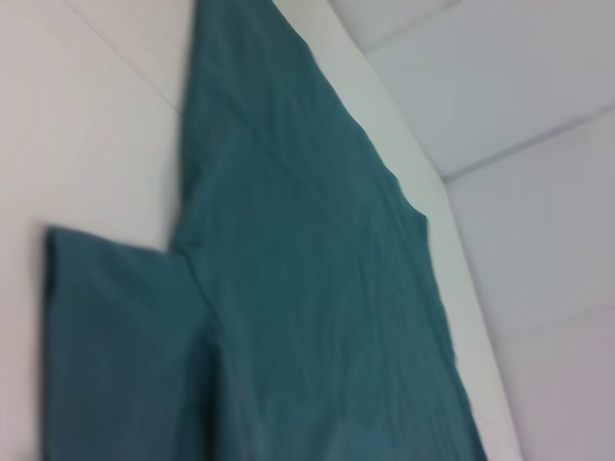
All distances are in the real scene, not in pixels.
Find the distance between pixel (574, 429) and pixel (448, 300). Approx. 0.278 meters.
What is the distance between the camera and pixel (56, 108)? Approx. 0.276 meters.
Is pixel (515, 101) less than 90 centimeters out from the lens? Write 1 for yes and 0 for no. 0
